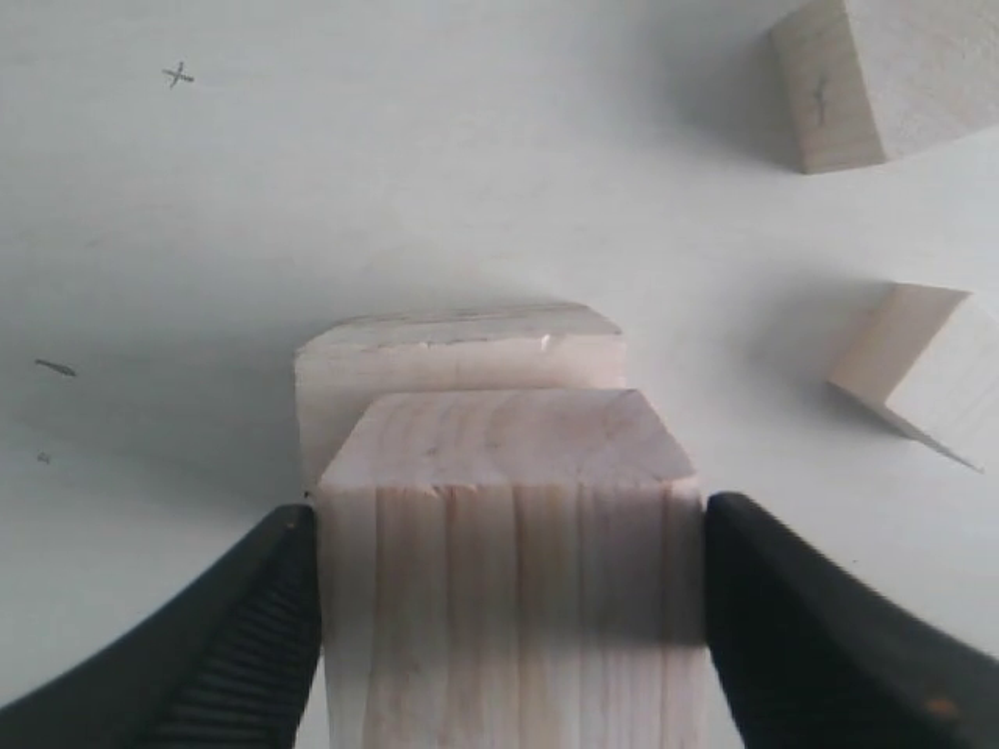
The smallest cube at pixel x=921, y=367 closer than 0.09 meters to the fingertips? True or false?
False.

